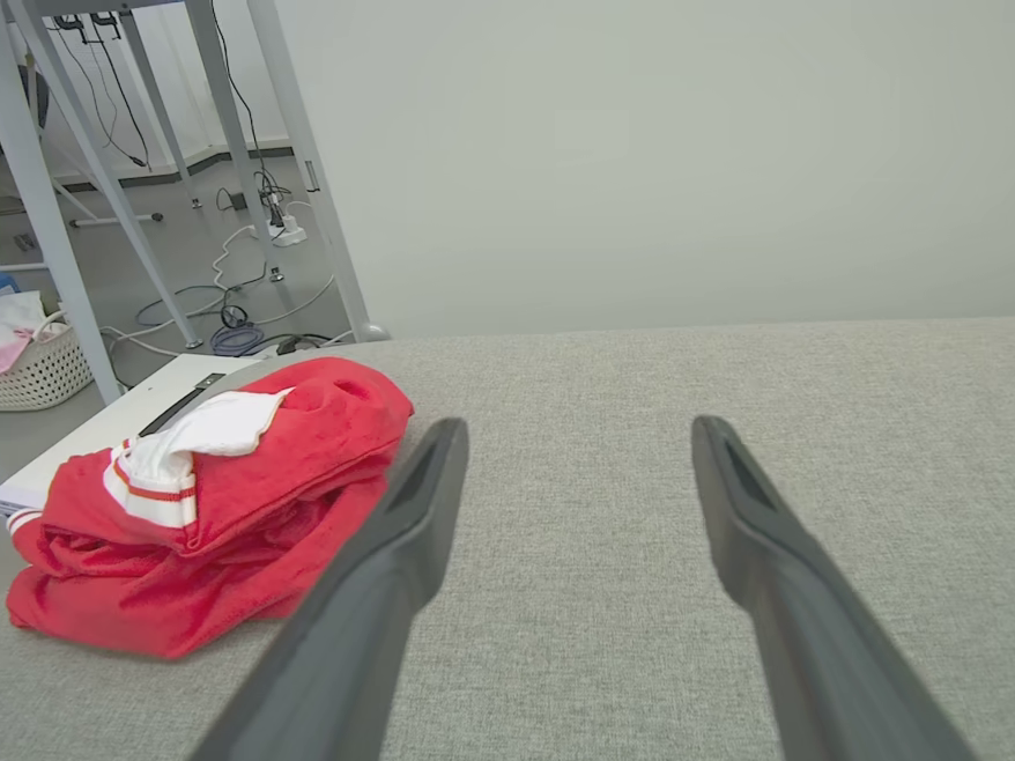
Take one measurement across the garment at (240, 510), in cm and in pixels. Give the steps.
Real span ≈ 20.7 cm
Opposite edges: (9, 609), (398, 443)
Span in pixels = √((398 − 9)² + (609 − 443)²) = 423 px
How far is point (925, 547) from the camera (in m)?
0.257
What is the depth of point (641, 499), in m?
0.297
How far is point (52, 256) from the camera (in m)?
0.868
